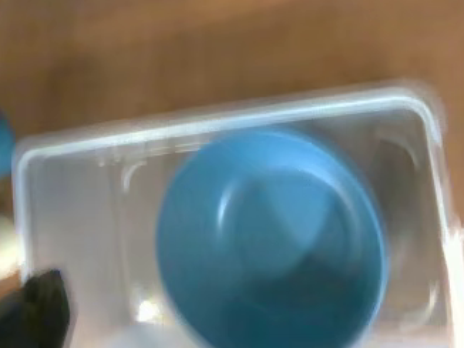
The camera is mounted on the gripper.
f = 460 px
| side shift to align with the container at 93,173 | Left by 16 cm. |
| the blue cup at 271,247 offset from the gripper tips along pointing direction | 22 cm. |
| the container at 93,173 depth along approach from the gripper tips | 29 cm. |
